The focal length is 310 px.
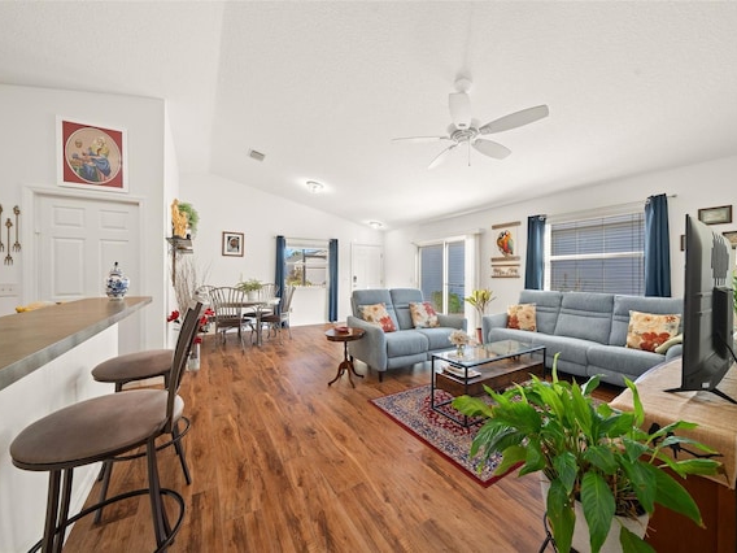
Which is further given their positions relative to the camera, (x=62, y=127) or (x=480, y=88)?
(x=62, y=127)

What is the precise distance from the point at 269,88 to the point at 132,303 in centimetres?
235

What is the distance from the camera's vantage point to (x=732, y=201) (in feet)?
9.44

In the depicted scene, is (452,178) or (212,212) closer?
(452,178)

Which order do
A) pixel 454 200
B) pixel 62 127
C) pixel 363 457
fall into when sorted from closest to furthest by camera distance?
pixel 363 457, pixel 62 127, pixel 454 200

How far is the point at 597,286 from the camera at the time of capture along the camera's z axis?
157 inches

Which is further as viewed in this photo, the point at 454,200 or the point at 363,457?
the point at 454,200

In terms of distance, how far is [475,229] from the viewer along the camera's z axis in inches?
214

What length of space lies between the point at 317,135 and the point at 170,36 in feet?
5.23

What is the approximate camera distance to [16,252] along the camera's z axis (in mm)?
2859

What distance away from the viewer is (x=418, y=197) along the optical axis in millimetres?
5126

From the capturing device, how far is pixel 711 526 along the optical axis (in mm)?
859

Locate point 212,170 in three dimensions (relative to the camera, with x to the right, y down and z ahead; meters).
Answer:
(-2.88, -1.97, 5.83)

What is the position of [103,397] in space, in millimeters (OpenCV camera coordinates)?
(-989, 453, 1189)

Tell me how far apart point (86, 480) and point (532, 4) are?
143 inches

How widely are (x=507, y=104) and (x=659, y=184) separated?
89.3 inches

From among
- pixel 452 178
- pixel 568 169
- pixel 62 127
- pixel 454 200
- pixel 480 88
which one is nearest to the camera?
pixel 480 88

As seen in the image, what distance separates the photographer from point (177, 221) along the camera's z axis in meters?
3.91

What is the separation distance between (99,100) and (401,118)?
294 centimetres

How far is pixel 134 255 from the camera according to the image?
3.24 m

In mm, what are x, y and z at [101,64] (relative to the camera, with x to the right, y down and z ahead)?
(-2223, -1779, 2657)

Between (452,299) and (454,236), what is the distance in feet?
4.05

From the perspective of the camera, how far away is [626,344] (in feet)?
10.1
